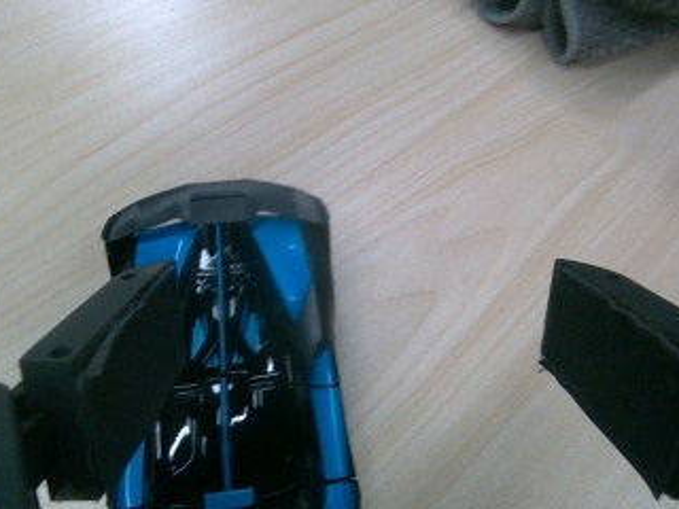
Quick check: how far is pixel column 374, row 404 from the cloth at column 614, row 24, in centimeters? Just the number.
20.5

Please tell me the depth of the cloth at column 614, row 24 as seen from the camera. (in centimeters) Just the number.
21.8

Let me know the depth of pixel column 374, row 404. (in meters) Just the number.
0.153

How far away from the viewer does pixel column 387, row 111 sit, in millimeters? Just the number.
205

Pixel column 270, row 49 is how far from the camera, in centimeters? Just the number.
21.4

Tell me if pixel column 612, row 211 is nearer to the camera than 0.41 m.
Yes.

